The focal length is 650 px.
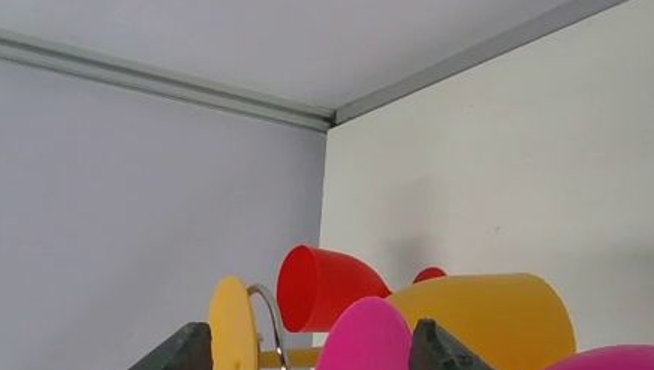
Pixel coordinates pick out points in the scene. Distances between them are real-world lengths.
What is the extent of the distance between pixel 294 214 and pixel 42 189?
0.34 meters

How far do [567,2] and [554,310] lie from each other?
1.297 feet

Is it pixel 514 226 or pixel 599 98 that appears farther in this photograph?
pixel 514 226

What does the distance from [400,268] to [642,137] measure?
32.0 cm

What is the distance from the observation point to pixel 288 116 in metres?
0.95

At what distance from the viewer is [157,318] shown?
0.83 metres

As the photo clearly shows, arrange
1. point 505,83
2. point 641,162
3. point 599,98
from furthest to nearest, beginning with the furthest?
point 505,83 > point 599,98 > point 641,162

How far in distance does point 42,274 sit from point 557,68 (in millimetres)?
618

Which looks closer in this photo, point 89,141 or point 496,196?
point 496,196

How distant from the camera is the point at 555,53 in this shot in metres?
0.61

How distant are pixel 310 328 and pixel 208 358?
1.548 ft

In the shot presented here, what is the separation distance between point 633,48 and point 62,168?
2.108 ft

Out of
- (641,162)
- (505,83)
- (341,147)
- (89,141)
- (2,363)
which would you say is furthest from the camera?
(341,147)

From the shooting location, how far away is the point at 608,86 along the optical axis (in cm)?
55.5

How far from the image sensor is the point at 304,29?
0.73 meters

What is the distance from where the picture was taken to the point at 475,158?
2.236 feet

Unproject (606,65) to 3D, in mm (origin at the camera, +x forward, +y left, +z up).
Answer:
(562, -237, 100)

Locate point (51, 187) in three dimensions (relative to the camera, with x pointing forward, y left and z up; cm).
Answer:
(79.3, 34.0, -0.5)

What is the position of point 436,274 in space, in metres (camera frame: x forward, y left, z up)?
(0.696, -0.118, -0.098)

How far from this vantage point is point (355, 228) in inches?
33.70

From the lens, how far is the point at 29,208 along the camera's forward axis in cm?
77.6

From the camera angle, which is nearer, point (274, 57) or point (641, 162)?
point (641, 162)

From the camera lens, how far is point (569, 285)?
0.54 meters
